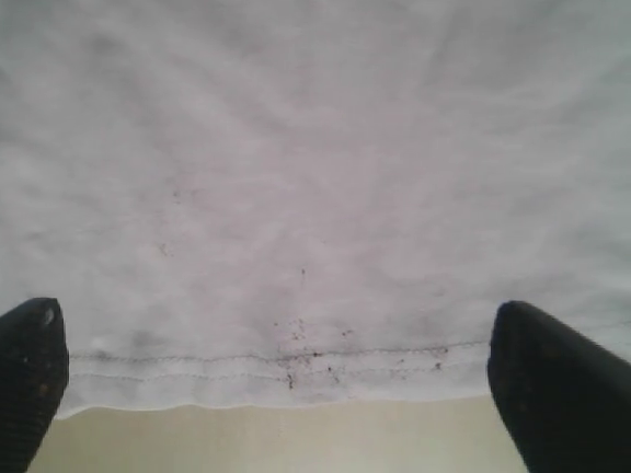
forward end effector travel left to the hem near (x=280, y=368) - 5 cm
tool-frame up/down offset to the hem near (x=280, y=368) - down 5 cm
